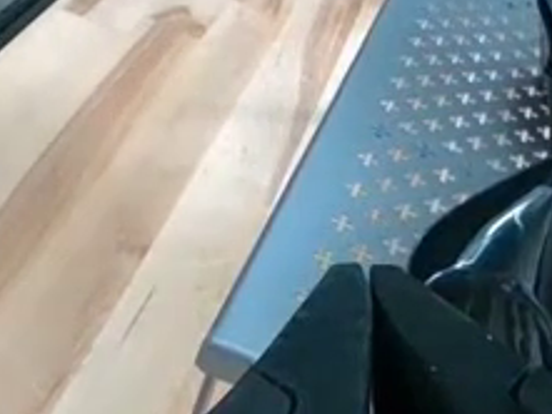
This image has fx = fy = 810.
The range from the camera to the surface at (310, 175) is 24 cm.
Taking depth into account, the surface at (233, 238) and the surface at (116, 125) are 10 cm apart.
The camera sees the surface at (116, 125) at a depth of 47 cm.
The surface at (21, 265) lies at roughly 39 cm from the camera.
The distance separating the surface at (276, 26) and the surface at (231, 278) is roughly 24 cm.
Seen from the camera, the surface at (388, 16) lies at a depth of 32 cm.
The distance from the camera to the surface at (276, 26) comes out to 59 cm.
